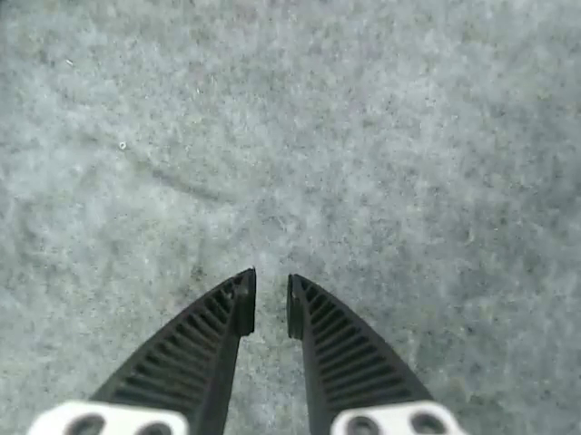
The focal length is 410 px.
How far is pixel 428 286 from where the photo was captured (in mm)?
136

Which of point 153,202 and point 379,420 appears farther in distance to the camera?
point 153,202

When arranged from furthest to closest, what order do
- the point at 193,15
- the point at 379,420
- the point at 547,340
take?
the point at 193,15 → the point at 547,340 → the point at 379,420

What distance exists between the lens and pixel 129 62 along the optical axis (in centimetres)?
15.5

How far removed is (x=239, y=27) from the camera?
15.6cm

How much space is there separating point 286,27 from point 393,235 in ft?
0.288

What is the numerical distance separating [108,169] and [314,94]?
0.260 ft

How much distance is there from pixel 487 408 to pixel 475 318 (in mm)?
28

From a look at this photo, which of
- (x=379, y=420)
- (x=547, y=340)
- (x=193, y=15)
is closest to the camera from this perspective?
(x=379, y=420)

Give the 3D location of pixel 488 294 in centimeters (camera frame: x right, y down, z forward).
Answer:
(6.2, 2.5, 13.5)

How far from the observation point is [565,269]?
0.135 metres

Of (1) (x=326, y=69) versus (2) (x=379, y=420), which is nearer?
(2) (x=379, y=420)

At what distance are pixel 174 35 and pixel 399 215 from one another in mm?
107

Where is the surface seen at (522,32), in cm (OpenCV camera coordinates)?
(8.3, -6.9, 15.3)

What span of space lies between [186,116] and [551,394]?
0.154 m

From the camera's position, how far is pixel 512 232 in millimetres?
138

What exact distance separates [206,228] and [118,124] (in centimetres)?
5.2

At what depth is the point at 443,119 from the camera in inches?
5.79

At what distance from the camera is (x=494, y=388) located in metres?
0.130

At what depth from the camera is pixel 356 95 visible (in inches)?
5.90

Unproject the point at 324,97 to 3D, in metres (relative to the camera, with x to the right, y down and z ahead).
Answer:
(0.009, -0.044, 0.150)

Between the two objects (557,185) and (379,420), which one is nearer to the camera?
(379,420)

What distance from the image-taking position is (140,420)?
0.236 feet
